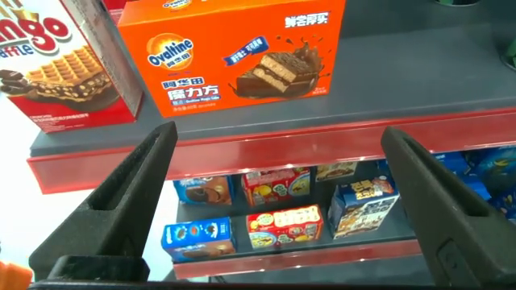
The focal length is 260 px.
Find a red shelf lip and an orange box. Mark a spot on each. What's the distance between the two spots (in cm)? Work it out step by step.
Red shelf lip: at (391, 250), depth ~ 49.9 cm
Orange box: at (228, 53), depth ~ 19.2 cm
Offset in the image plane ~ 38.1 cm
Depth offset = 49.9 - 19.2 = 30.7 cm
Straight-line distance = sqrt(offset in the image plane**2 + depth offset**2) = sqrt(38.1**2 + 30.7**2) = 48.9 cm
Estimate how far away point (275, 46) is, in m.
0.190
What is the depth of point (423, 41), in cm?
27.3
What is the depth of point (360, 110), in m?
0.215
